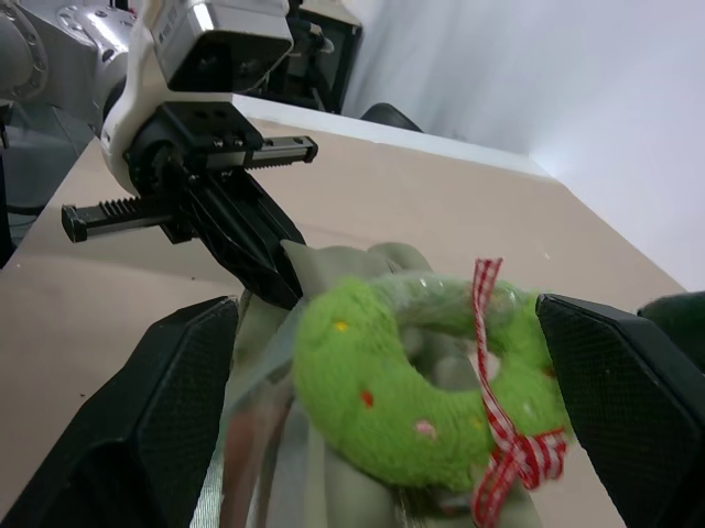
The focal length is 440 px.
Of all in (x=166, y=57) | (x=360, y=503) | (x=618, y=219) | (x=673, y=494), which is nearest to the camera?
(x=673, y=494)

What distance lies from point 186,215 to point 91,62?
0.098 meters

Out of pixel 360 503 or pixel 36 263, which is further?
pixel 36 263

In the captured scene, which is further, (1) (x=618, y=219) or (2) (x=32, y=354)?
(1) (x=618, y=219)

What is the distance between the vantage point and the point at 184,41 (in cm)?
14.7

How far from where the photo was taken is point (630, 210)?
65.4 cm

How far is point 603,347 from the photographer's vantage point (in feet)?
0.255

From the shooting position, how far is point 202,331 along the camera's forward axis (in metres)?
0.080

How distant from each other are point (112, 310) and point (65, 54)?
0.514 ft

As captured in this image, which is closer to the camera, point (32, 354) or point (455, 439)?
point (455, 439)

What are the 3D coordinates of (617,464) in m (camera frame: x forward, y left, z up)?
(0.074, -0.047, -0.035)

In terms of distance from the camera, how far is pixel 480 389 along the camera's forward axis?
0.112 metres

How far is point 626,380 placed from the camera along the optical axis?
0.071 meters

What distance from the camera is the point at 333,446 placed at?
110 millimetres

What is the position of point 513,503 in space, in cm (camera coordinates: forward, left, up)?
(10.3, -4.0, -5.7)

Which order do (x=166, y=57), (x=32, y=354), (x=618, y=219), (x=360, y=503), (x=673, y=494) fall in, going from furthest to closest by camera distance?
(x=618, y=219) → (x=32, y=354) → (x=166, y=57) → (x=360, y=503) → (x=673, y=494)

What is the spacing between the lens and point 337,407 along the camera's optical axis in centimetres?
10.8

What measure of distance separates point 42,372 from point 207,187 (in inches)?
6.31

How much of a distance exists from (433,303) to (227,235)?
0.091 m

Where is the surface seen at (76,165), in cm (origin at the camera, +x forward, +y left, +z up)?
(41.4, 26.0, 9.5)

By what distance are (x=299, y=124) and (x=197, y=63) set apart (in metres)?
0.544

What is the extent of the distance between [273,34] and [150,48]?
0.165 ft

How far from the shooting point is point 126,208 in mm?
180
